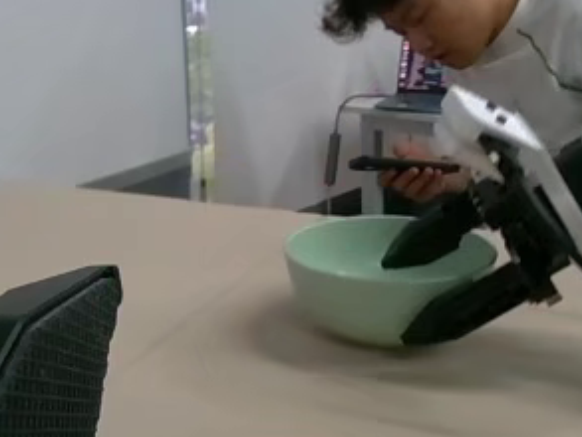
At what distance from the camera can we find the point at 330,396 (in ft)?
1.404

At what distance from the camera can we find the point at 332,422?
1.321ft

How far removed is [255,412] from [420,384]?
0.094 m

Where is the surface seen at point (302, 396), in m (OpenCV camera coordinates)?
(0.007, 0.098, 0.429)

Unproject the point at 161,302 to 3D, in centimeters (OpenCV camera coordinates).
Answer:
(-9.2, 6.1, 56.6)

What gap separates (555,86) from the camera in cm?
97.8

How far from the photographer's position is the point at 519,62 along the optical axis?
995mm

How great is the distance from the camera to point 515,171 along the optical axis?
39.1cm

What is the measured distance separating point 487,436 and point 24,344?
13.73 inches

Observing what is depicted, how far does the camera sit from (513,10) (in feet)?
3.274

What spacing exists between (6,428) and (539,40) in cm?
99.8

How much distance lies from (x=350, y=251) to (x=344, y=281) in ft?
0.334

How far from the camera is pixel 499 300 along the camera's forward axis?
41.9 cm

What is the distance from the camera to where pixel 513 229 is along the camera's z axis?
15.77 inches

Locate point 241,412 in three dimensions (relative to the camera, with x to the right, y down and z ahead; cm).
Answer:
(-2.6, 10.3, 41.5)

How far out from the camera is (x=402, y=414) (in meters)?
0.407

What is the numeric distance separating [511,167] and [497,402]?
0.127 metres
